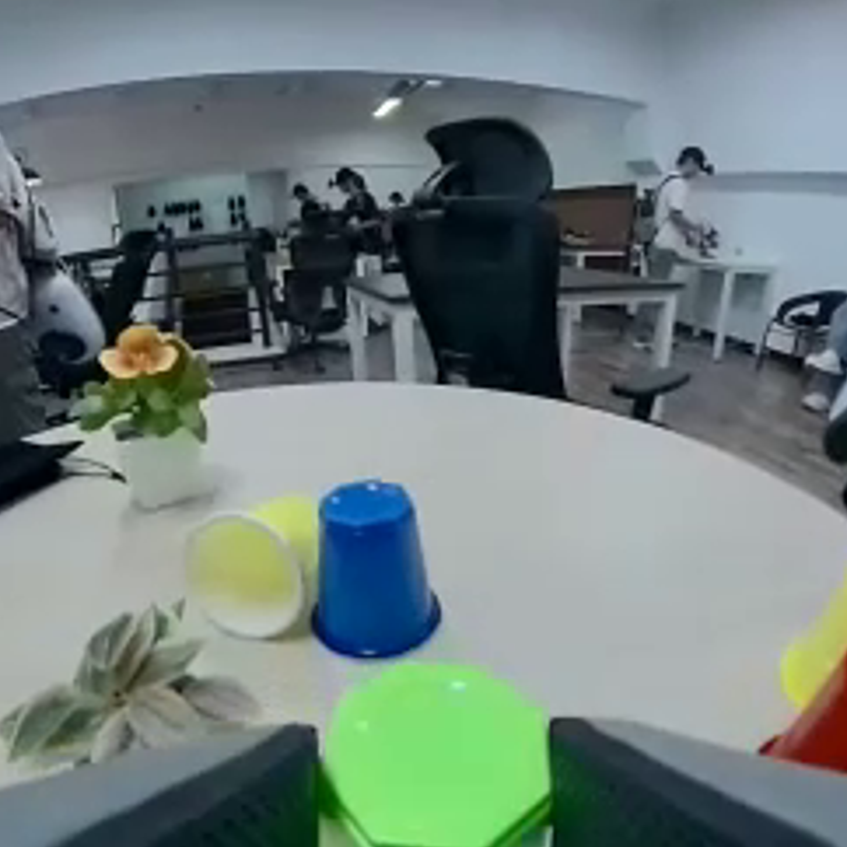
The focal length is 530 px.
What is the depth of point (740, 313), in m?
3.833
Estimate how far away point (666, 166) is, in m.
4.073
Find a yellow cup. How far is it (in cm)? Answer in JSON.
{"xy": [253, 561], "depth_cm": 27.3}
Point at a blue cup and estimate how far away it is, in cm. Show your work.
Pixel: (372, 610)
Edges: (320, 568), (425, 568)
Size in the image = 425 − 320 = 105 px
Physical size ≈ 5.3 cm
Depth = focal length × physical size / size in the image = 530 × 5.3 / 105 = 26.8 cm
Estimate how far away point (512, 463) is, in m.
0.487
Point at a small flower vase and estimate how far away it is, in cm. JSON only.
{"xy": [162, 467], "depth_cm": 39.4}
